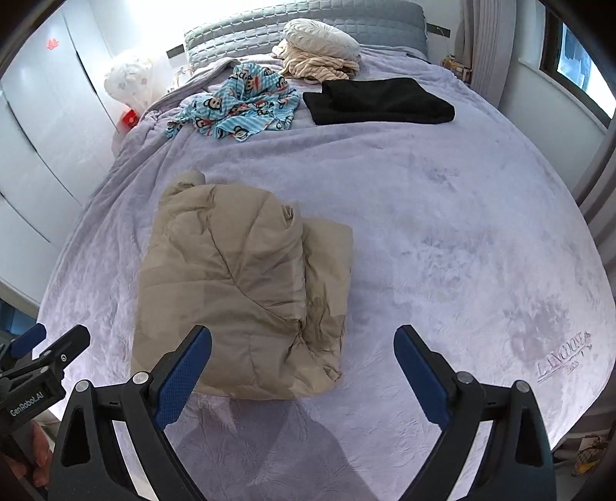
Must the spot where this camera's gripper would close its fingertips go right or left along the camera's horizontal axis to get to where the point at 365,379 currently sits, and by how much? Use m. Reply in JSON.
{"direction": "right", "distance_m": 0.083}

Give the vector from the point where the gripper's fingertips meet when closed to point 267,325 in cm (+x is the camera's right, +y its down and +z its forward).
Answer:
(-3.8, 3.3, 12.5)

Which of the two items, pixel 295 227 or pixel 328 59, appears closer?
pixel 295 227

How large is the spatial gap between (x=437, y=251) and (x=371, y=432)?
301 millimetres

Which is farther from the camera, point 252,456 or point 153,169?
point 153,169

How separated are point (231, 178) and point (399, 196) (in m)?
0.37

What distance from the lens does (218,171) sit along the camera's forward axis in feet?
1.74

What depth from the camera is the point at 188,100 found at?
0.88m

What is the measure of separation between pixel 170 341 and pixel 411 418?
0.31 metres

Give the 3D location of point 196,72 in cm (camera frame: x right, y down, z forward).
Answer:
(-59.5, -107.7, 92.5)

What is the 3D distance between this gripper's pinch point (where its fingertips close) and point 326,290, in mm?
149

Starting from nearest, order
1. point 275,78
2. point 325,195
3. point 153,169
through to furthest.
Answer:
point 325,195
point 153,169
point 275,78

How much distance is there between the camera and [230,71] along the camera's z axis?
0.96 m

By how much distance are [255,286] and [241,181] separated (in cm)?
32.7

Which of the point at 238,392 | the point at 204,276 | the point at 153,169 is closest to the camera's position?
the point at 238,392

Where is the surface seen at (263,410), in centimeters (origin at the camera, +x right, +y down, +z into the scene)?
(-4.9, 19.3, 26.3)

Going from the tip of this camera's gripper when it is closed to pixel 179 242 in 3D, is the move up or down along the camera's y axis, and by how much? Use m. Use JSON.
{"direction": "up", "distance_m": 0.063}

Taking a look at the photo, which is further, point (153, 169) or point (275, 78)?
point (275, 78)

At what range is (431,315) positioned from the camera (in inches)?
12.12

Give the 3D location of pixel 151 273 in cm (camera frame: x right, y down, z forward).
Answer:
(-20.3, 1.6, 27.7)

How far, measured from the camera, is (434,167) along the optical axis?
0.46 meters

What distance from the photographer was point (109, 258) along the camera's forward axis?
0.45 meters

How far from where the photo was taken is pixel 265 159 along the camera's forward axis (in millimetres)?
530

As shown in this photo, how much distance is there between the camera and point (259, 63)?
97.0cm

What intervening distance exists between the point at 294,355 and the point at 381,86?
83.3 centimetres

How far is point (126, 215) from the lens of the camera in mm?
482

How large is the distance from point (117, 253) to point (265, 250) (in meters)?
0.44
